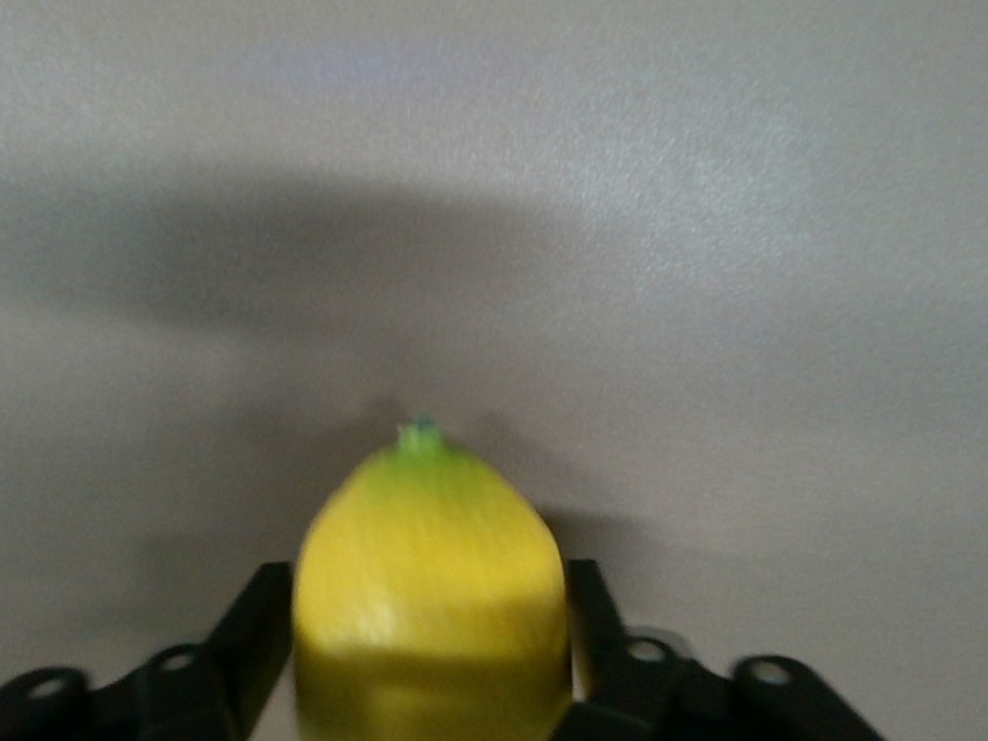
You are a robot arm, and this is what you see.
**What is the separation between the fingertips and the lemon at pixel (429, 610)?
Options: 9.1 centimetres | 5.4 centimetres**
5.4 centimetres

